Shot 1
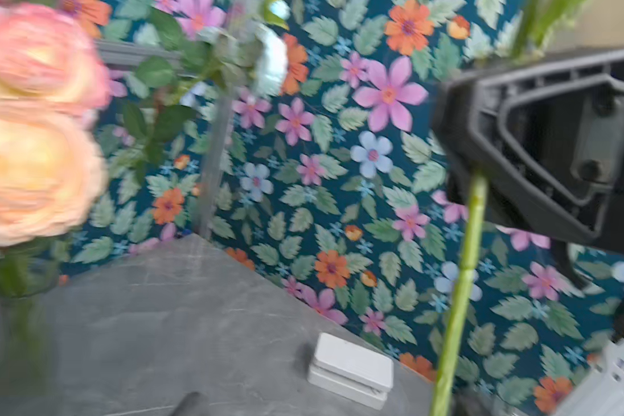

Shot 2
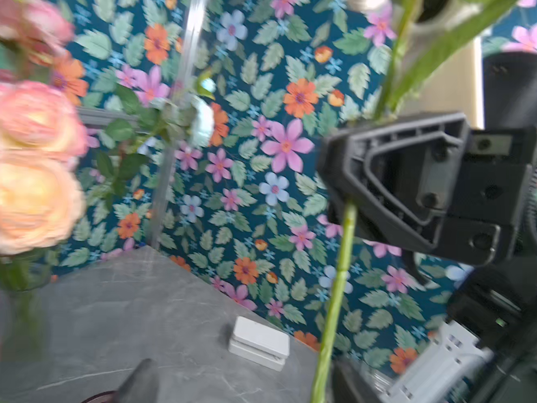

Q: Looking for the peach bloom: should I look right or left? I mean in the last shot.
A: left
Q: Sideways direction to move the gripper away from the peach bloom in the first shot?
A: right
